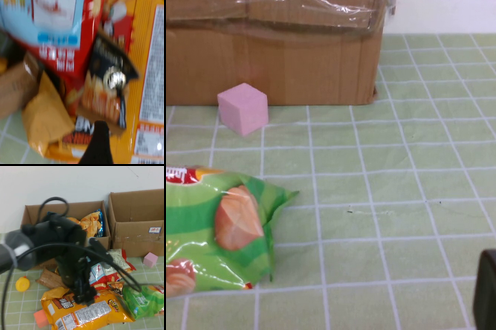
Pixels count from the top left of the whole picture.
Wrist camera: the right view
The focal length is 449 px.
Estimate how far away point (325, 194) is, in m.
0.41
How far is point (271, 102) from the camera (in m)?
0.51
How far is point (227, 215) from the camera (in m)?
0.29
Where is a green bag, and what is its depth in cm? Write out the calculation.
Location: (177, 234)
Edges: (196, 168), (196, 290)
Apparent size = 290 - 168 = 122 px
True size ≈ 8.8 cm
Depth = focal length × true size / apparent size = 449 × 8.8 / 122 = 32.4 cm
